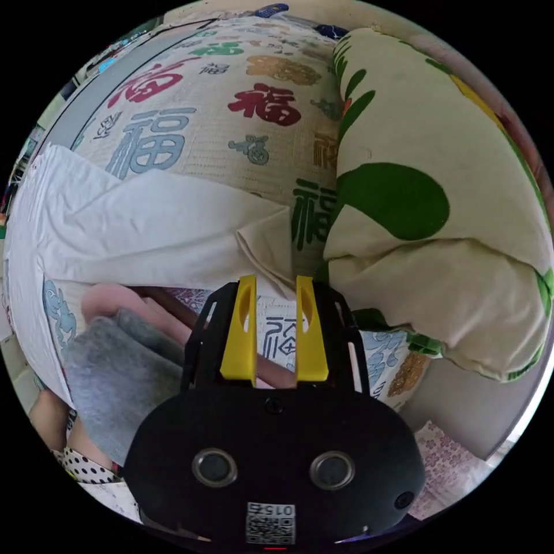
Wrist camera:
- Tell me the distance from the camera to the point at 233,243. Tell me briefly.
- Somewhere near 5.8 in.
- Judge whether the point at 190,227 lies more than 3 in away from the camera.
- yes
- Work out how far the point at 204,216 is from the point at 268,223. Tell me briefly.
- About 2.5 in, straight-line.
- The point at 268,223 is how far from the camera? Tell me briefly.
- That's 6.1 in.
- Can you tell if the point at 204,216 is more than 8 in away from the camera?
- no
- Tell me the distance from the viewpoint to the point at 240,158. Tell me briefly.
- Looks like 5.4 in.
